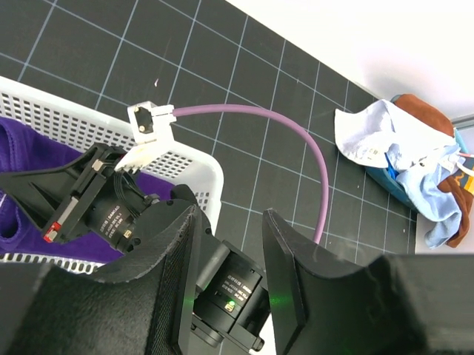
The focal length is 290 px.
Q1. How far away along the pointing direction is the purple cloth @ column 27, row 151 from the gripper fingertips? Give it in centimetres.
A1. The along-axis distance from the fingertips to the purple cloth @ column 27, row 151 works out to 13 cm.

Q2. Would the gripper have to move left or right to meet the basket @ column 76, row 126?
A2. In the photo, the basket @ column 76, row 126 is found to the left of the gripper.

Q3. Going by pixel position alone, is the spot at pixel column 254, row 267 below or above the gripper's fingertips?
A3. The spot at pixel column 254, row 267 appears below the gripper's fingertips in the picture.

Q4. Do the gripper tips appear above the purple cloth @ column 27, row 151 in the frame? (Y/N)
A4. N.

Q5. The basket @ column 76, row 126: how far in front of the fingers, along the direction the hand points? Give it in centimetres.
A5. For the fingertips to be even with the basket @ column 76, row 126, the arm must advance 21 cm.

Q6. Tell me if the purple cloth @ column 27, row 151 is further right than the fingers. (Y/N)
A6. N.

